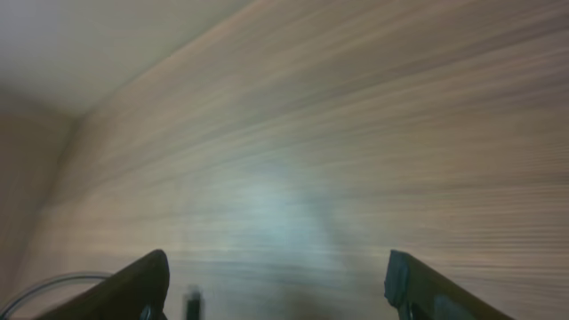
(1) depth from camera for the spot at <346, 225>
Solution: About 8.8in
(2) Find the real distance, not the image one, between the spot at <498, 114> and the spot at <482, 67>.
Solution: About 1.6in
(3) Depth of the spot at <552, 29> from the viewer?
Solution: About 7.4in
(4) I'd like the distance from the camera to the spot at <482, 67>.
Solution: About 8.1in
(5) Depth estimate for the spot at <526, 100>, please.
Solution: About 7.2in
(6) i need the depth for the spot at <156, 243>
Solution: About 14.6in
